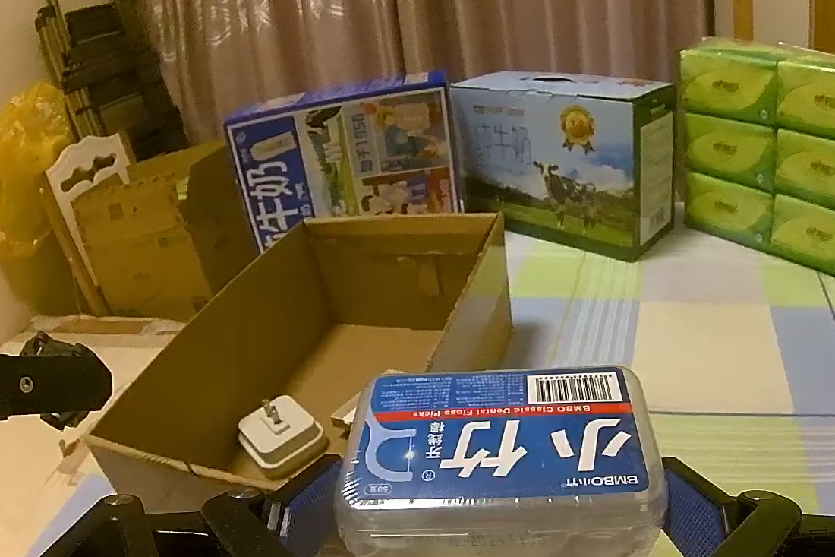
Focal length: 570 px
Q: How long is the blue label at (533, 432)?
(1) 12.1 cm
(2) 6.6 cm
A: 2
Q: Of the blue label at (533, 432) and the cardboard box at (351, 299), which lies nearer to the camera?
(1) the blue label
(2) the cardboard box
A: 1
